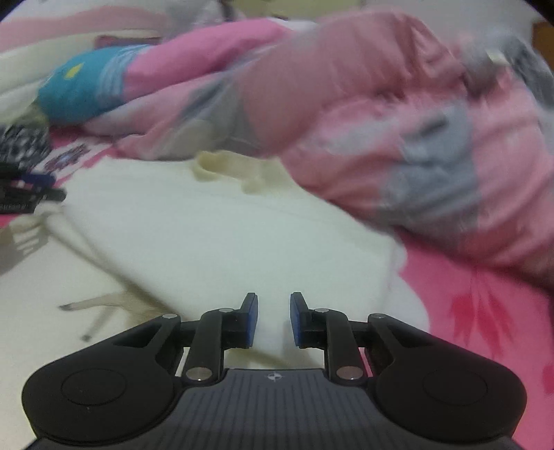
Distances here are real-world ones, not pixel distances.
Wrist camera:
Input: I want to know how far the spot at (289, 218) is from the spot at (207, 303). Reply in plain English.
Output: approx 12.9 cm
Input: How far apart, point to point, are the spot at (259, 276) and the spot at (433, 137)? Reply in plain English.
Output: It's about 27.2 cm.
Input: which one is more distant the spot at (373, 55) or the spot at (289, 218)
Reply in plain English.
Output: The spot at (373, 55) is farther.
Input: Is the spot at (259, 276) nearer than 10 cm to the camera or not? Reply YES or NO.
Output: NO
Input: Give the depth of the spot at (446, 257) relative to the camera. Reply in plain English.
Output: Its depth is about 28.5 cm.
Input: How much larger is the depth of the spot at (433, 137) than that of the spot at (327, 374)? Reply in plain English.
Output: 20.6 cm, approximately.
